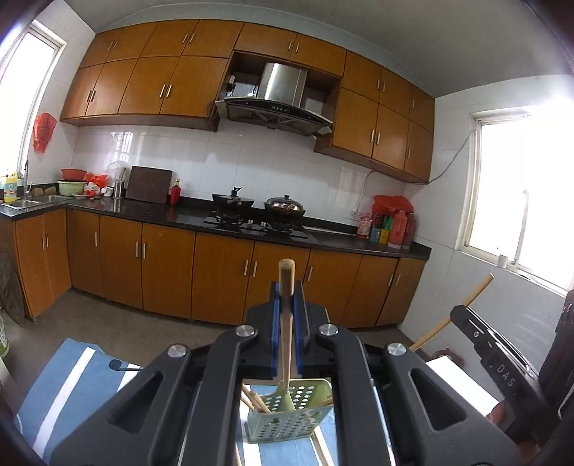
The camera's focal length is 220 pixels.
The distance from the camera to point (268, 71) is 4.4 feet.
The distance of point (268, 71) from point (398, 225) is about 5.5 feet.
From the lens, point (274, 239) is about 4.5 feet away.
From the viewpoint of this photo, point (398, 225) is 5.8 feet away.
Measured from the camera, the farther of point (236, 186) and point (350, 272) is point (236, 186).
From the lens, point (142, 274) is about 4.1 feet away.
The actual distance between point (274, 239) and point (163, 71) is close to 5.0 feet.
